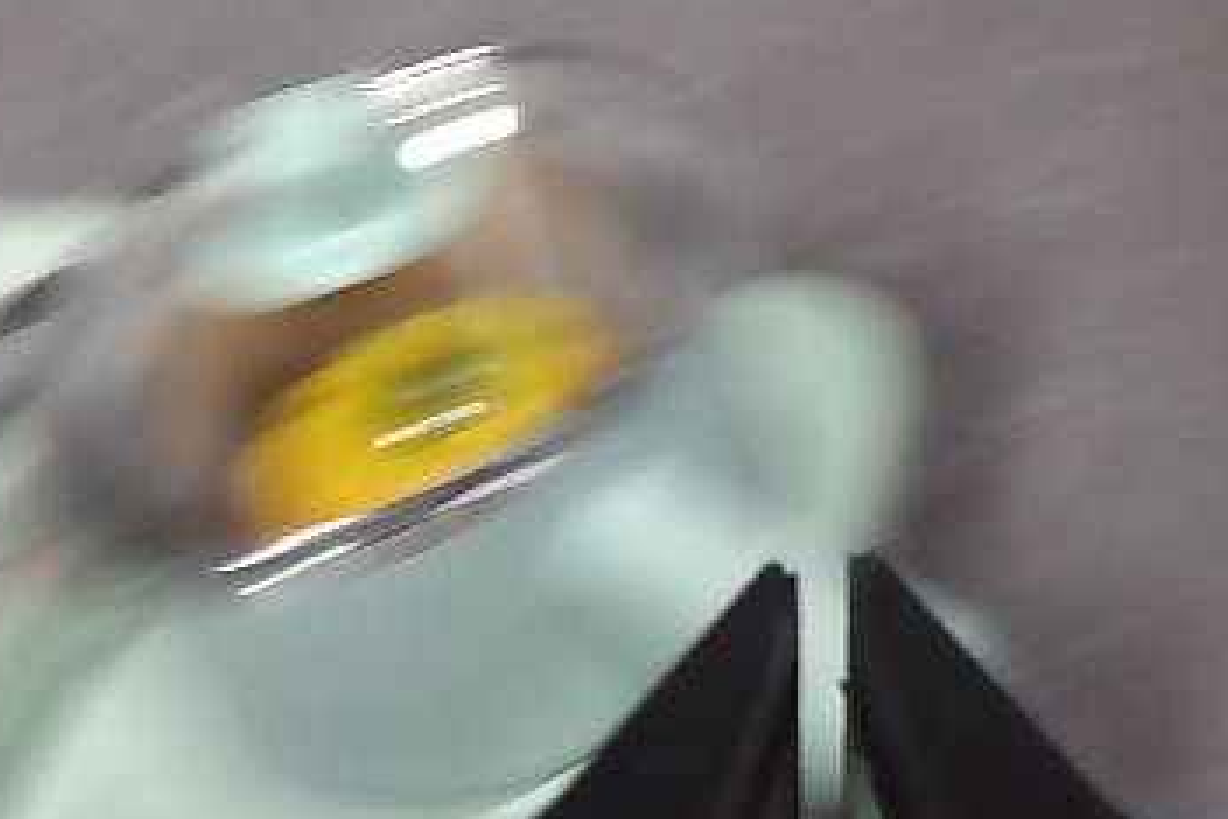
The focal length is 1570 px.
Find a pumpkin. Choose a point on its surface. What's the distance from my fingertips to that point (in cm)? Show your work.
Where the fingertips would meet: pixel (827, 615), depth ≈ 12.3 cm
Pumpkin: pixel (411, 400), depth ≈ 37.3 cm
Ahead = object depth − fingertip depth = 37.3 − 12.3 = 25.0 cm
Right of the fingertips ≈ -9.6 cm
Down from the fingertips ≈ 0.9 cm
Distance = √(ahead² + right² + down²) = √(25.0² + (-9.6)² + 0.9²) = 26.8 cm
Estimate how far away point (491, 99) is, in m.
0.389
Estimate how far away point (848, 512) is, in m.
0.391
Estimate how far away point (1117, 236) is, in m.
0.521
